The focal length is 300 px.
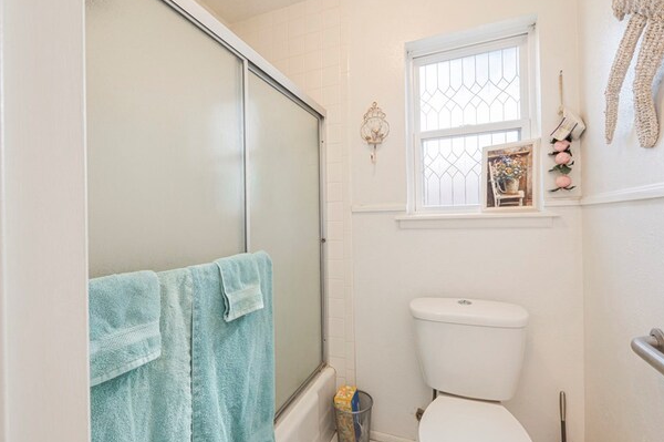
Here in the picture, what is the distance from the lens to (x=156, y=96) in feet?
2.43

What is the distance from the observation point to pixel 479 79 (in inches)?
60.2

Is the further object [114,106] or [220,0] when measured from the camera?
[220,0]

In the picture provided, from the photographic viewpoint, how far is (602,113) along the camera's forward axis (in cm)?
106

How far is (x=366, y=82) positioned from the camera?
1556 mm

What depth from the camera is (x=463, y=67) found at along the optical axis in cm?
155

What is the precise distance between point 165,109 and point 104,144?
0.62 feet

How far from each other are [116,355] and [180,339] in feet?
0.50

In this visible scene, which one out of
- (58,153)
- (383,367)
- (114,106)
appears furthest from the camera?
(383,367)

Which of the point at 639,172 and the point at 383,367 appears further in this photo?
the point at 383,367

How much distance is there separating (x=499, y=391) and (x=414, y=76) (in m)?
1.51

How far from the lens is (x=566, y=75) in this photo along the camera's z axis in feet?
4.17

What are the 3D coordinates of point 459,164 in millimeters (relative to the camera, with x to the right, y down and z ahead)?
(649, -288, 1549)

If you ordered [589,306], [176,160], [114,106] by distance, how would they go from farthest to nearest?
[589,306]
[176,160]
[114,106]

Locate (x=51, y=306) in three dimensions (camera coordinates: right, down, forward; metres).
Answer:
(-0.27, 0.08, 0.28)

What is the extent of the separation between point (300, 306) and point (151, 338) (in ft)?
2.82

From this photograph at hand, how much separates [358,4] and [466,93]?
72cm

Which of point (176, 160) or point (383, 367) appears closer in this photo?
point (176, 160)

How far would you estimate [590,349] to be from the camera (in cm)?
119

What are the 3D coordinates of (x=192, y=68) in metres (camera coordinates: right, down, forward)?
(-0.40, -0.43, 0.84)

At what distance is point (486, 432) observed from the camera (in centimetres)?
99

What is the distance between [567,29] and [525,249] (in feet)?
3.03

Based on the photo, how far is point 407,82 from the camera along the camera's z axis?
1.58 meters
